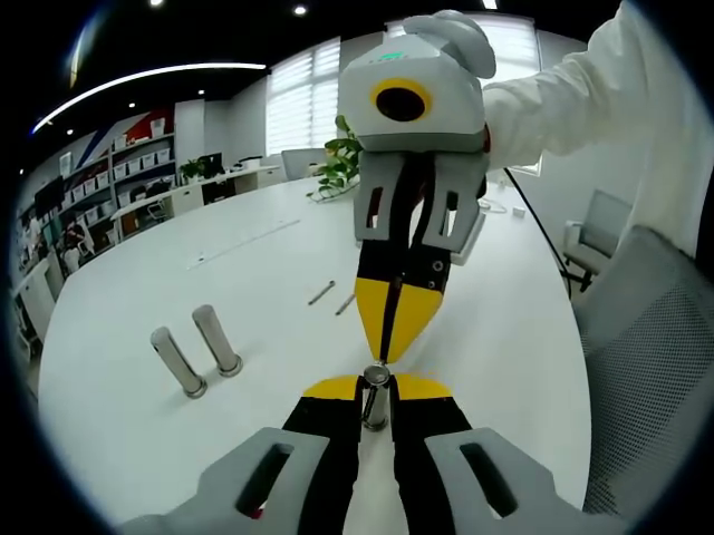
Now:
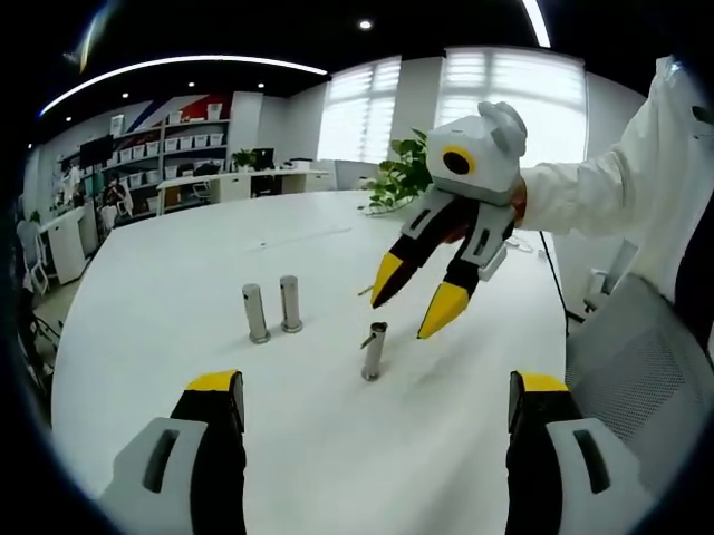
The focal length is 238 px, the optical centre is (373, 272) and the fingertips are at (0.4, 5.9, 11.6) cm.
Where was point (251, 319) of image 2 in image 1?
[175, 371]
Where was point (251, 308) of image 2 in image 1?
[168, 359]
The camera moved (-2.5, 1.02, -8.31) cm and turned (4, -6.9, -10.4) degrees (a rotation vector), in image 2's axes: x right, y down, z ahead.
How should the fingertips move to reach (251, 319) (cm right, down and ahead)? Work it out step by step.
In image 1: (175, 371)
Lens distortion: too large to triangulate
Depth by eye ~ 22.1 cm
Right of the camera ~ -12.6 cm
Down from the camera ~ 4.8 cm
Offset = (right, down, depth) - fingertips = (-12.6, 4.8, 22.1) - (0.4, 5.9, 11.6) = (-13.0, -1.1, 10.5) cm
Between the fingers? no
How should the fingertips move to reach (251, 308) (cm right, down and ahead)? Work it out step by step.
In image 1: (168, 359)
Lens distortion: too large to triangulate
Depth by eye ~ 21.6 cm
Right of the camera ~ -12.3 cm
Down from the camera ~ 3.6 cm
Offset = (right, down, depth) - fingertips = (-12.3, 3.6, 21.6) - (0.4, 5.9, 11.6) = (-12.7, -2.3, 10.0) cm
Between the fingers? no
